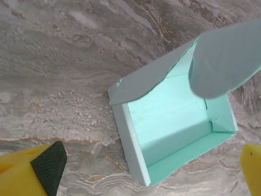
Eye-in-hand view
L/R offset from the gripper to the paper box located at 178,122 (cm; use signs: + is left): -3.8
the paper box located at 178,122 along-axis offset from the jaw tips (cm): 13.2
